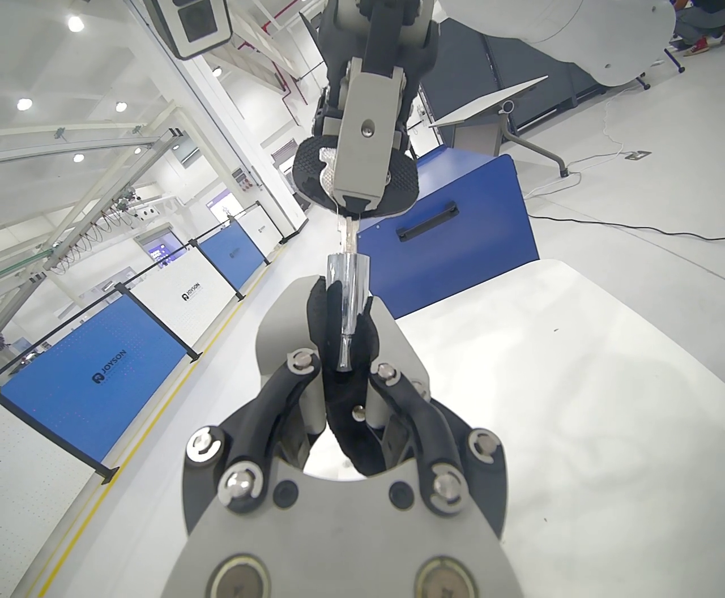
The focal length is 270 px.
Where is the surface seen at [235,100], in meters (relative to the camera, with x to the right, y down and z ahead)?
(-2.548, -4.689, 6.007)

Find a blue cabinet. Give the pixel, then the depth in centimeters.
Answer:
[454, 226], 60.8 centimeters

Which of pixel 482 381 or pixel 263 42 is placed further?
pixel 263 42

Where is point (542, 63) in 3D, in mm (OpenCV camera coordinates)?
(2374, -2931, 3013)

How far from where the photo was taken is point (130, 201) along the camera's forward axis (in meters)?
5.59

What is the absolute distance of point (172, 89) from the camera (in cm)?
416.0

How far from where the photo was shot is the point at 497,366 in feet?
1.38

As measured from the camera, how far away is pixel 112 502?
5.827 ft

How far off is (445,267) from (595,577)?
56.3 cm

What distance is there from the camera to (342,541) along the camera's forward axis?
0.05 metres

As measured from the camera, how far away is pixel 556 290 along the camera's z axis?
1.544 feet

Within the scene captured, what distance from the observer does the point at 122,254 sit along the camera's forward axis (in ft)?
17.63

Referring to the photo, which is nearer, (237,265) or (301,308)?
(301,308)

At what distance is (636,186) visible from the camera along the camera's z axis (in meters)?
1.49

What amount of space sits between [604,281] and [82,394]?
3.67 meters

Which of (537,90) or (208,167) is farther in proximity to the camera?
(208,167)

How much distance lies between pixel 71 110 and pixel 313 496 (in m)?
6.45

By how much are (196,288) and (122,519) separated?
2.77m
